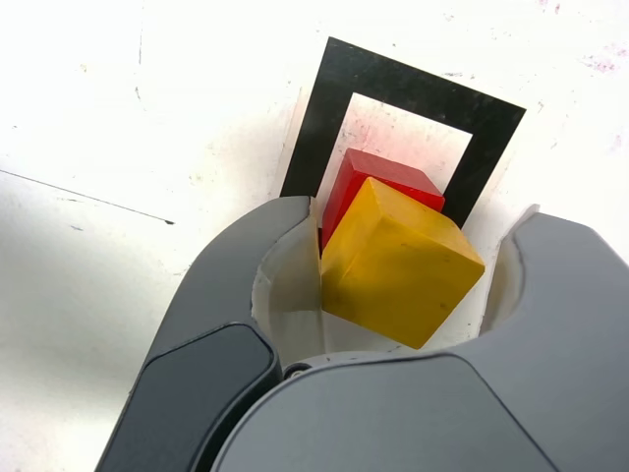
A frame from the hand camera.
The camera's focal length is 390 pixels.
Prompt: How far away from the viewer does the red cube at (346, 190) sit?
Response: 157 millimetres

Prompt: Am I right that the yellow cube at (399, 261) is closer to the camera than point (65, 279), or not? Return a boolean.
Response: True

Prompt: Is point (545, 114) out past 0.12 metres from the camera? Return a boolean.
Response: True

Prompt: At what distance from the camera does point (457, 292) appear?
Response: 122 millimetres

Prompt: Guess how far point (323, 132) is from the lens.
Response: 184 millimetres

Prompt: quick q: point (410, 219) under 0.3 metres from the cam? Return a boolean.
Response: True

